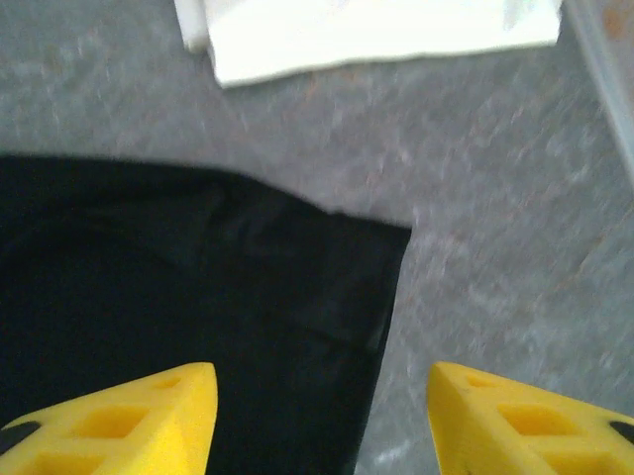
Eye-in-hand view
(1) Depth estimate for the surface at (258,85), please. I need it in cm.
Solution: Approx. 24.8 cm
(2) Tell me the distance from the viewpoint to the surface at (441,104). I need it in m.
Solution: Approx. 0.269 m
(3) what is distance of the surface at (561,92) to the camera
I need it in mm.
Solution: Approx. 287 mm
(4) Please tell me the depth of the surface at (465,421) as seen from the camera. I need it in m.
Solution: Approx. 0.071 m
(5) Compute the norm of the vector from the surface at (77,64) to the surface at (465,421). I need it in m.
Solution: Approx. 0.272 m
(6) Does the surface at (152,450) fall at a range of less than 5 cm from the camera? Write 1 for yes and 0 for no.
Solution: 0
